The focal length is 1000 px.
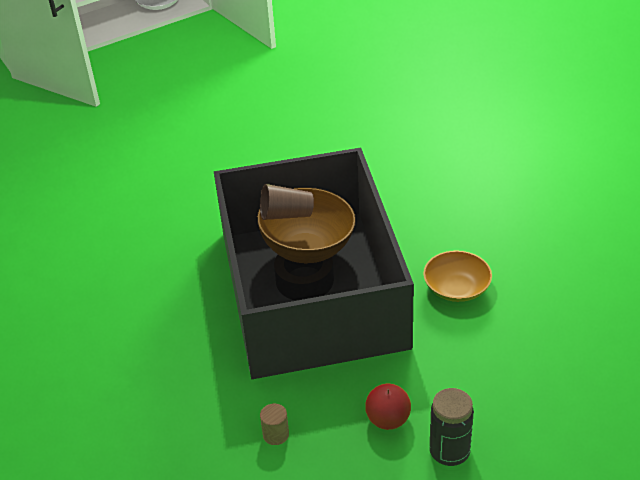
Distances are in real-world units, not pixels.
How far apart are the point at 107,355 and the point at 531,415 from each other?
0.777m

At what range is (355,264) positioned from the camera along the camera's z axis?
6.568ft

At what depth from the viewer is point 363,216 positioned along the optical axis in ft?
6.775

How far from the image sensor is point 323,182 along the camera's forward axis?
2038 millimetres

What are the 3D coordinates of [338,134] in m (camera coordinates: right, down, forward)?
(0.043, -0.246, 2.329)

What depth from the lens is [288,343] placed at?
1.756 metres

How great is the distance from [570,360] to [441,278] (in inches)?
11.90

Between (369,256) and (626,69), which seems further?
(626,69)

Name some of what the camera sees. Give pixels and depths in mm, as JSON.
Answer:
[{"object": "bowl", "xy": [457, 275], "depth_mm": 1963}, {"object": "cylinder", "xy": [274, 424], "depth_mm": 1654}]

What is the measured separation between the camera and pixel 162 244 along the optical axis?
2079 millimetres

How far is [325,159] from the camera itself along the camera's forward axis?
6.561 feet

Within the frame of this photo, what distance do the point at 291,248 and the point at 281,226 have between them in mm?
144

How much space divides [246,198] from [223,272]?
15.7 centimetres

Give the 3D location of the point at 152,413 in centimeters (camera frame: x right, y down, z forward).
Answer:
(-29.4, 30.5, 175.5)

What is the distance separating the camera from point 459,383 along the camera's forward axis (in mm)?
1770

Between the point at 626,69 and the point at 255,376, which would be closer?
the point at 255,376

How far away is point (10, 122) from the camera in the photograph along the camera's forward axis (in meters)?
2.431

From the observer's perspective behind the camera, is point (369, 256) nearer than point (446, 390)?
No
